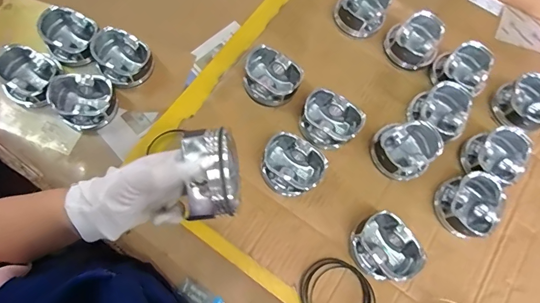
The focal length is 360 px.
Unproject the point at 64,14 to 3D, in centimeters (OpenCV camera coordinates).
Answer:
(-31.2, -20.8, 51.9)

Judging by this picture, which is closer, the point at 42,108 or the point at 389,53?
the point at 42,108

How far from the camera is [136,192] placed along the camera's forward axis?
0.281 meters

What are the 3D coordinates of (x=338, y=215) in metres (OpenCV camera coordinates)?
(0.095, 0.091, 0.531)

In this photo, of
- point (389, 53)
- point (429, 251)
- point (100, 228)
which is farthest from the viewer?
point (389, 53)

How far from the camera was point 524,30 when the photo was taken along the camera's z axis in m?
0.692

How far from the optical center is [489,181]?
0.553m

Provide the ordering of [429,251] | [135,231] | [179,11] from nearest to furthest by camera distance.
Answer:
[135,231], [429,251], [179,11]

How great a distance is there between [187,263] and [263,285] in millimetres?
106

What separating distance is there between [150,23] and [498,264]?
71.4 centimetres

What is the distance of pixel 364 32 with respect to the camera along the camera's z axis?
0.627 m

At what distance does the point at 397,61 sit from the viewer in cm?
63.1

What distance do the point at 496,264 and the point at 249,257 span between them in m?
0.349

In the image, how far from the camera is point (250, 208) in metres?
0.508

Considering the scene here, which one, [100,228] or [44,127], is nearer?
[100,228]

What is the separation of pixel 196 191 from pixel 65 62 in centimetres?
36.0

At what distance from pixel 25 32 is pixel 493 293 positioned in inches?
31.61

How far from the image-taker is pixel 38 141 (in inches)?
19.51

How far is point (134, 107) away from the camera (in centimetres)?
55.0

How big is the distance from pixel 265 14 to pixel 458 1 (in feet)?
1.511

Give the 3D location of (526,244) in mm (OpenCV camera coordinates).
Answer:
(365, 133, 563)

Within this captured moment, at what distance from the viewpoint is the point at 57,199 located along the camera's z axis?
0.307 meters

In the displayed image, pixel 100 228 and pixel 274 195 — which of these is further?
pixel 274 195
